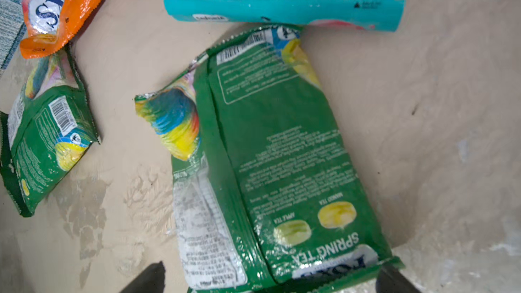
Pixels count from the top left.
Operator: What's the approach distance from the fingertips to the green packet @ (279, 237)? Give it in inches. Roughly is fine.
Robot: Around 1 inch to go.
